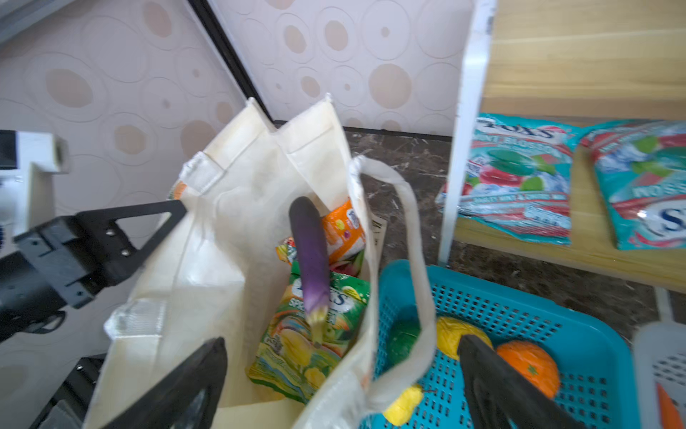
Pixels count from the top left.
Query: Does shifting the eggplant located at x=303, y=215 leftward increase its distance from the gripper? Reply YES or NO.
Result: YES.
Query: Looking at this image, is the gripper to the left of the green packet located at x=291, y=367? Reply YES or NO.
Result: NO.
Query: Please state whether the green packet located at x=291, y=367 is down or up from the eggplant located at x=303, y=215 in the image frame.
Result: down
